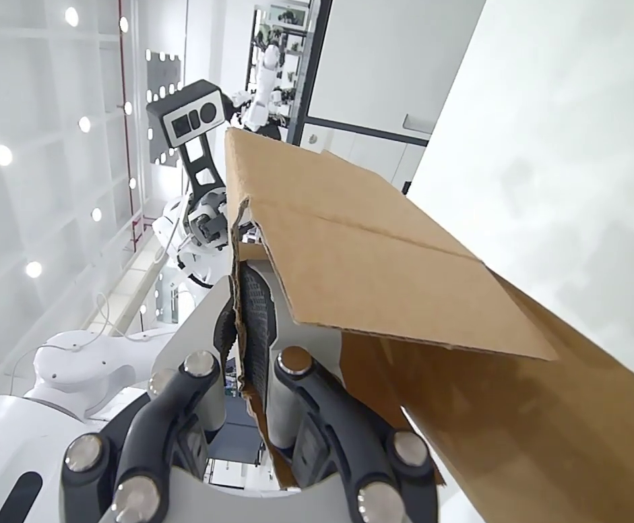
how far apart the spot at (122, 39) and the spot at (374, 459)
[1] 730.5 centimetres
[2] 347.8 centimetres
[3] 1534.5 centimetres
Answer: 1
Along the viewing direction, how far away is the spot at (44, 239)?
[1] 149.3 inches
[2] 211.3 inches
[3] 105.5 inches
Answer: 1
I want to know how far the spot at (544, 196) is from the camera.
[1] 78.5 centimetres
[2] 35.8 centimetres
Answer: 2
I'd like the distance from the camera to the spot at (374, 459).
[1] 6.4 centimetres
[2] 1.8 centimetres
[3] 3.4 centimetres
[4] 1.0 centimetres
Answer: 1
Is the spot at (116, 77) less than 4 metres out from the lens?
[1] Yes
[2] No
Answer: 2
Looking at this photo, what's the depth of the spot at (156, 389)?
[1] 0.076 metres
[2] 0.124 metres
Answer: 1
